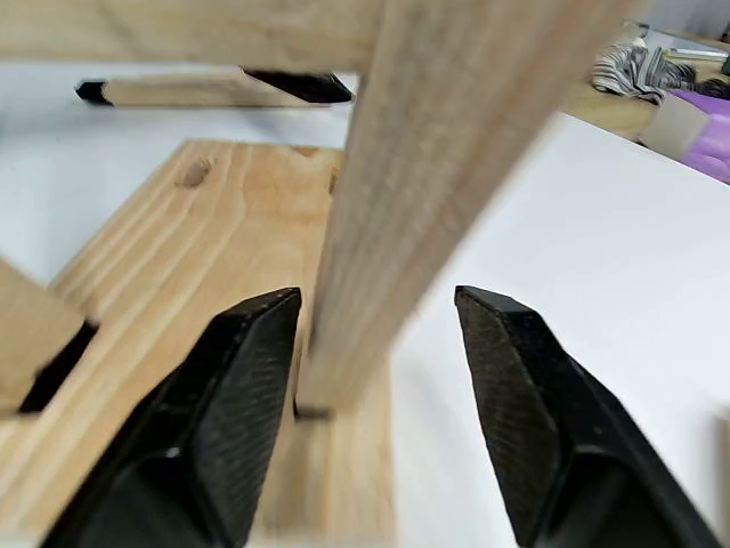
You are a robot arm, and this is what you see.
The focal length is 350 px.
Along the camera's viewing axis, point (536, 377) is 6.0 centimetres out.
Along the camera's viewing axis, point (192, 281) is 16.2 centimetres out.
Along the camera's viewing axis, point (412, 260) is 7.1 centimetres out.
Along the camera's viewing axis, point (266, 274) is 16.7 centimetres out.
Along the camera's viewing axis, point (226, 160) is 25.4 centimetres out.
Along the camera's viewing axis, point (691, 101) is 36.5 centimetres out.
